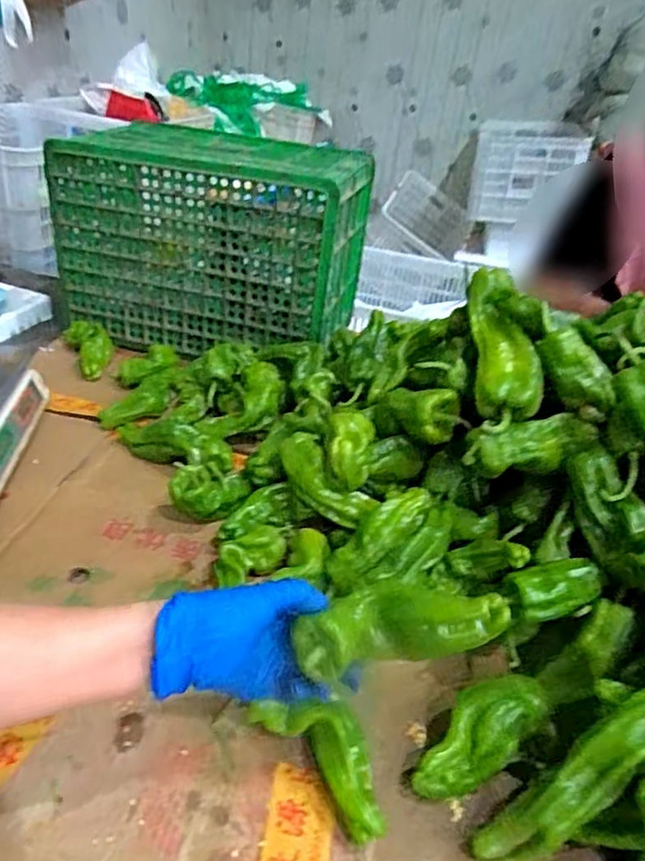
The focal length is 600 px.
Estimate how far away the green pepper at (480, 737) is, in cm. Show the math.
Endpoints: (531, 677), (422, 797)
Physical size ~ 13.3 cm
Size in the image = sqrt((531 - 422)**2 + (797 - 677)**2) = 162 px
Depth = focal length * physical size / size in the image = 600 * 13.3 / 162 = 49.3 cm
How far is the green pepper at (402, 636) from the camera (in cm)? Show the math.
Endpoints: (293, 652), (507, 599)
Physical size ~ 15.3 cm
Size in the image = sqrt((507 - 293)**2 + (652 - 599)**2) = 220 px
Depth = focal length * physical size / size in the image = 600 * 15.3 / 220 = 41.7 cm
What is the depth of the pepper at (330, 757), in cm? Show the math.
Endpoints: (265, 701), (379, 838)
Physical size ~ 14.0 cm
Size in the image = sqrt((379 - 265)**2 + (838 - 701)**2) = 178 px
Depth = focal length * physical size / size in the image = 600 * 14.0 / 178 = 47.2 cm
